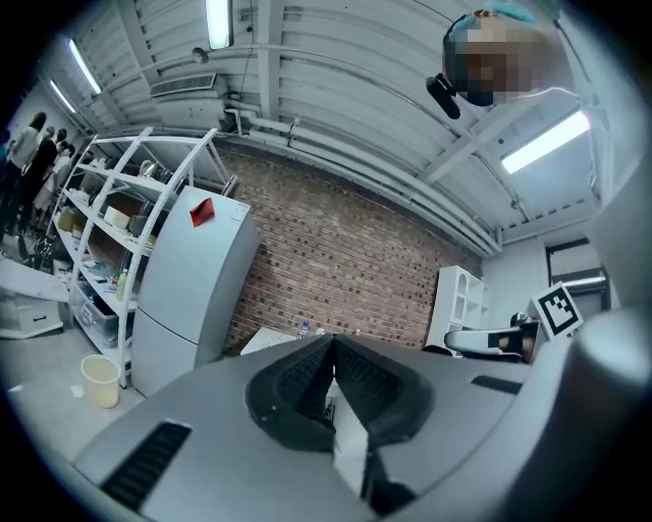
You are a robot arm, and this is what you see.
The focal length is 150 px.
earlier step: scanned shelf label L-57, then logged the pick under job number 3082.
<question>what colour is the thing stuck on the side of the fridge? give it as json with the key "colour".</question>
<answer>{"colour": "red"}</answer>
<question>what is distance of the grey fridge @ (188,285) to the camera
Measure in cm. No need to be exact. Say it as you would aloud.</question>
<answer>Sixty-six centimetres</answer>
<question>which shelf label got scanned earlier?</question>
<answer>the shelf label scanned earlier was L-57.</answer>
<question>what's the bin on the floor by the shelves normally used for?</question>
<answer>holding rubbish</answer>
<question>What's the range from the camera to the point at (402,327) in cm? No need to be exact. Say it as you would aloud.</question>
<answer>One hundred fifty-four centimetres</answer>
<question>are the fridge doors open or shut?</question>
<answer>they're shut</answer>
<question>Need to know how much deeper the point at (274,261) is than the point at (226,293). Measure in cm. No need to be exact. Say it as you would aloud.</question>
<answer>Forty-seven centimetres</answer>
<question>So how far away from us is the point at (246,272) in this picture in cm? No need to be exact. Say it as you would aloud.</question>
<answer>One hundred twenty centimetres</answer>
